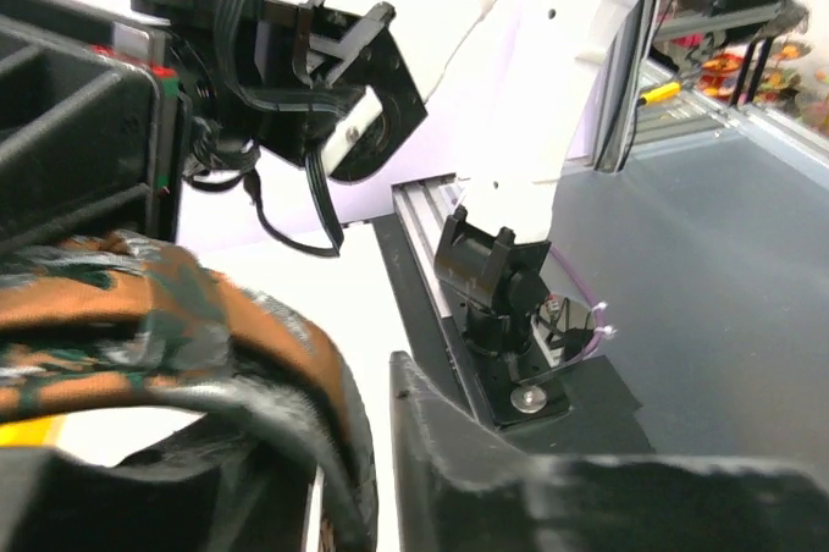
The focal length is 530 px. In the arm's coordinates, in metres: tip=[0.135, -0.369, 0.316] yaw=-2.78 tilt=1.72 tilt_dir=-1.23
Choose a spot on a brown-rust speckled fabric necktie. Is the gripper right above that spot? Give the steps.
Brown-rust speckled fabric necktie: at (92, 324)
Going straight down, the gripper lands: below the picture
Error right in the picture: about -0.026 m
Error up in the picture: about -0.045 m (measured parallel to the ground, though from here the point appears above the landing spot)
Picture right, in the arm's axes = (cos(yaw), sin(yaw)) = (cos(-2.78), sin(-2.78)) = (-0.935, -0.354)
Picture up, in the arm's axes = (-sin(yaw), cos(yaw)) = (0.354, -0.935)
Move = error right * picture right + error up * picture up = -0.026 * (-0.935, -0.354) + (-0.045) * (0.354, -0.935) = (0.008, 0.051) m
Target = tip + move = (0.135, -0.369) + (0.008, 0.051) = (0.143, -0.318) m
Length of the move = sqrt(0.008^2 + 0.051^2) = 0.052 m
Lined up (within 0.02 m)? 0.052 >= 0.02, so no
